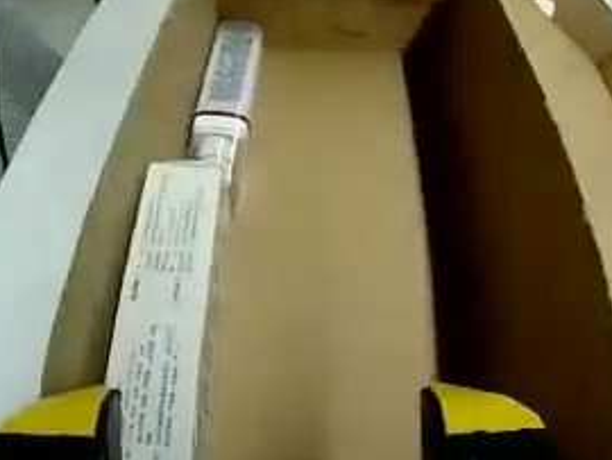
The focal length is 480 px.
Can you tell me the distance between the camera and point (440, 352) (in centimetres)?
19.9

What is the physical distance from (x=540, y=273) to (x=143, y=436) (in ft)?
0.47

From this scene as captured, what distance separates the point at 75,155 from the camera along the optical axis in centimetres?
24.5

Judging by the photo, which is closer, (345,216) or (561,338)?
(561,338)

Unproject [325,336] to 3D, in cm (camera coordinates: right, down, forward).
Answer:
(0.8, 4.5, 20.1)

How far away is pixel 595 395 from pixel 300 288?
13.1cm

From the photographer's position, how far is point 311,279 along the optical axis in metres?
0.21

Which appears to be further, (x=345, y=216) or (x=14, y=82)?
(x=14, y=82)

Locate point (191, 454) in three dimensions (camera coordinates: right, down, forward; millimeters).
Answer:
(-32, 67, 127)

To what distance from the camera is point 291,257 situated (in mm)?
219

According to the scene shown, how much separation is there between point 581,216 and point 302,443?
0.432ft

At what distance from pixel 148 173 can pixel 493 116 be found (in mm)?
152

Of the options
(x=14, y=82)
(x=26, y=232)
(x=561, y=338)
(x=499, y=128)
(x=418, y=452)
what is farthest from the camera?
(x=14, y=82)

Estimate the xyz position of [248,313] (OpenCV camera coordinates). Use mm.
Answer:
(-25, 37, 204)

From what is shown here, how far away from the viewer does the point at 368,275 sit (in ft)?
0.71

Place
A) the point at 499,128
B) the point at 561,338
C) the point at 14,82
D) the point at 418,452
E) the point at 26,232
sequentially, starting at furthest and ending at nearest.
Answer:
1. the point at 14,82
2. the point at 26,232
3. the point at 499,128
4. the point at 418,452
5. the point at 561,338

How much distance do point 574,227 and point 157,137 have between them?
0.16 metres

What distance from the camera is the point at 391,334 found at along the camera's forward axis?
7.99 inches

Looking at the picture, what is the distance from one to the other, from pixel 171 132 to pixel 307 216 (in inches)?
2.98

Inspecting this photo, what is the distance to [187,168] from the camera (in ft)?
0.57

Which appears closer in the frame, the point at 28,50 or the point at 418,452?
the point at 418,452

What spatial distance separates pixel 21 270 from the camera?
0.21 metres

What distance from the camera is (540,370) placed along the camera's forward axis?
0.482ft
